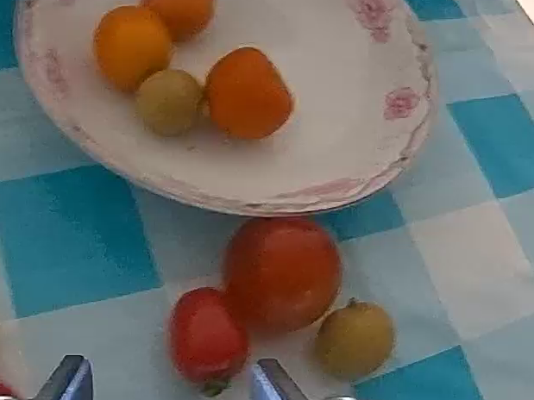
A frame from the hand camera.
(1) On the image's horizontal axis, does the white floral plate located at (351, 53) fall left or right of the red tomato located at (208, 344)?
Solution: Right
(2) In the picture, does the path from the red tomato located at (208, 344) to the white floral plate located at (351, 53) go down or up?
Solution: Up
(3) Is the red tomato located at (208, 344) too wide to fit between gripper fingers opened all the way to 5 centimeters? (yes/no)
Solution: No
